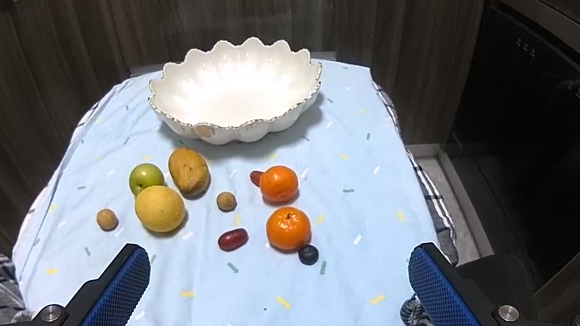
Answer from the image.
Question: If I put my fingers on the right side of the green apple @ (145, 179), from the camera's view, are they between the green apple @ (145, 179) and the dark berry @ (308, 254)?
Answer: yes

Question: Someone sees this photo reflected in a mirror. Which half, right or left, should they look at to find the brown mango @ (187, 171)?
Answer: right

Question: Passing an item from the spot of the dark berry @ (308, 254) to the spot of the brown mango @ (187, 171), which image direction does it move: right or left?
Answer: left

